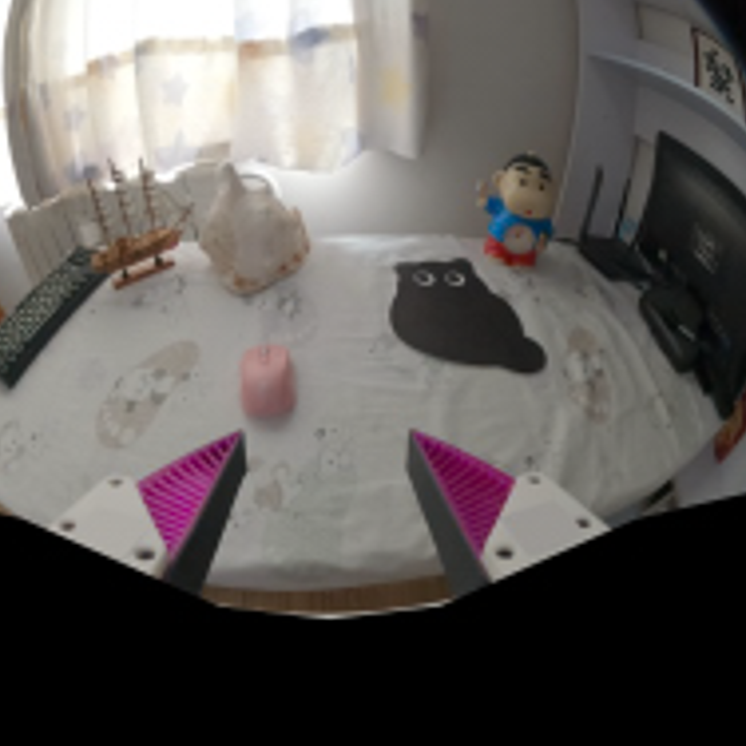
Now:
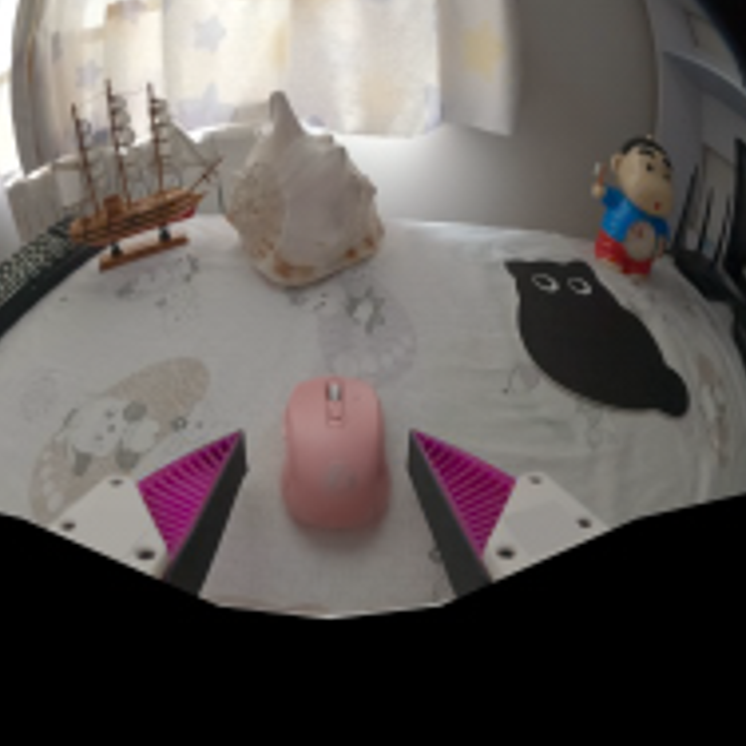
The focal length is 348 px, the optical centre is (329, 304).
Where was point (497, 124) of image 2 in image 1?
[406, 150]
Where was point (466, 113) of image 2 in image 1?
[383, 139]
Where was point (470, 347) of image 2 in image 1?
[352, 325]
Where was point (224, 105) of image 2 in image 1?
[190, 147]
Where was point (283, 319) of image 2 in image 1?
[240, 314]
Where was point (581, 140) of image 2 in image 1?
[490, 150]
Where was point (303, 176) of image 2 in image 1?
[247, 224]
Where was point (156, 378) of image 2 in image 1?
[169, 354]
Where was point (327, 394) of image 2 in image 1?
[261, 353]
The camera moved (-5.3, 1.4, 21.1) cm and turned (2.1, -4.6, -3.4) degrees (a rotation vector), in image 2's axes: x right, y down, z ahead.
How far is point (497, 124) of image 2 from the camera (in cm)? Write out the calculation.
In image 1: (406, 150)
Lens distortion: too large to triangulate
Depth ≈ 52.5 cm
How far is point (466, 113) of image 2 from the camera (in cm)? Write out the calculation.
In image 1: (383, 139)
Lens distortion: too large to triangulate
Depth ≈ 56.5 cm
